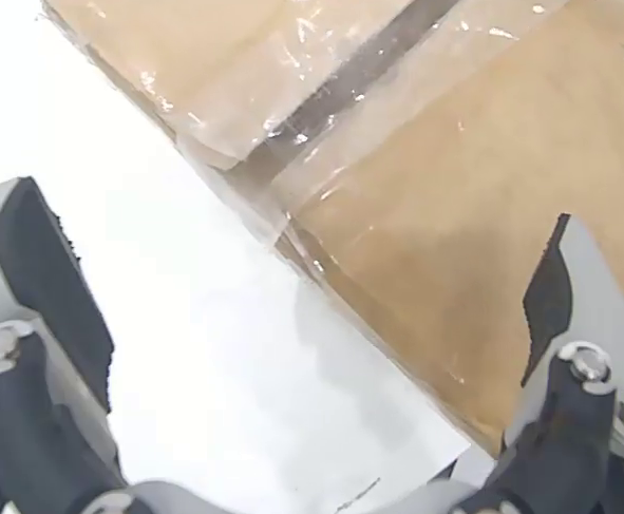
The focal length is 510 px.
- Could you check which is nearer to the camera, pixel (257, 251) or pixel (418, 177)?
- Pixel (418, 177)
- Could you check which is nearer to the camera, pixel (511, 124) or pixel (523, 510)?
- Pixel (523, 510)
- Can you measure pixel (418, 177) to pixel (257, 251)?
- 18.3 centimeters
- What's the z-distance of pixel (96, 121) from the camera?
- 35.1 centimeters
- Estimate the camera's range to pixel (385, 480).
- 32.2 centimeters
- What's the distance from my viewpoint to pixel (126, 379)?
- 33.2 centimeters
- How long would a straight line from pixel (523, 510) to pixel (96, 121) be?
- 36.1 centimeters
